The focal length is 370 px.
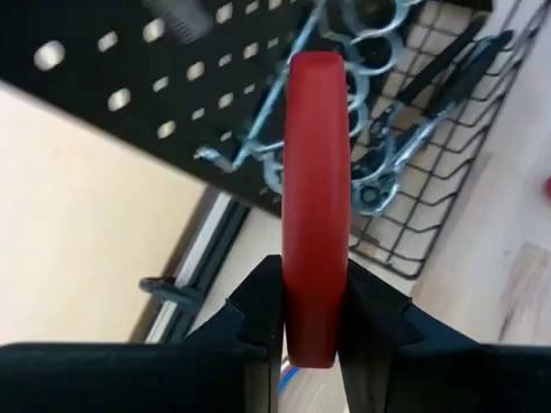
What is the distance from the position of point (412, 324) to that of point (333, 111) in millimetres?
46

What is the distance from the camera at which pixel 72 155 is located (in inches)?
20.89

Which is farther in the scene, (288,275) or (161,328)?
(161,328)

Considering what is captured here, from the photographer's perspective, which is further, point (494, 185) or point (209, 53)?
point (494, 185)

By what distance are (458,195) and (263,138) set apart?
0.767ft

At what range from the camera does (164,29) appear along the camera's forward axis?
0.120 meters

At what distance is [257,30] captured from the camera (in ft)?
0.526

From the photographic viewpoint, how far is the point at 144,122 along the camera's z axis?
0.129 metres

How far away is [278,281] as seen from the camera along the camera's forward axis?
0.086m

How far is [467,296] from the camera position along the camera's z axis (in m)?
0.330

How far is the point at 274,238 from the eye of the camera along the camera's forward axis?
1.310ft

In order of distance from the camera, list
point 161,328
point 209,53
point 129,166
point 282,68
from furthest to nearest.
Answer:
point 129,166 → point 161,328 → point 282,68 → point 209,53

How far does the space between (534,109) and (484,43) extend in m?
0.077

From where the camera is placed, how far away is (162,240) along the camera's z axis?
1.475 ft

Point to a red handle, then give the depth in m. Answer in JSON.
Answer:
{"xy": [316, 207], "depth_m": 0.081}

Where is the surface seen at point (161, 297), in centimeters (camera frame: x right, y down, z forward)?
(-12.3, 9.8, 39.7)

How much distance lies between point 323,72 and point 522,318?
33.1 cm

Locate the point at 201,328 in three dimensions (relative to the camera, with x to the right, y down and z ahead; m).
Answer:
(-0.013, 0.021, 0.065)

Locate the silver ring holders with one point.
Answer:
(367,33)
